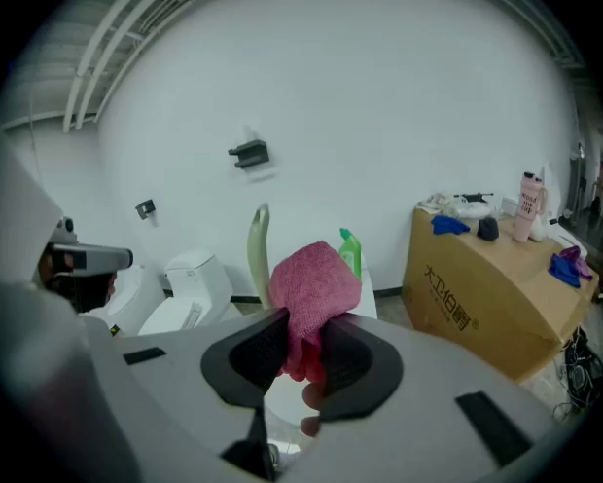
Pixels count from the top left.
the cloth located at (x=313, y=284) distance to camera: 10 centimetres
the point at (x=261, y=321) camera range: 8 centimetres
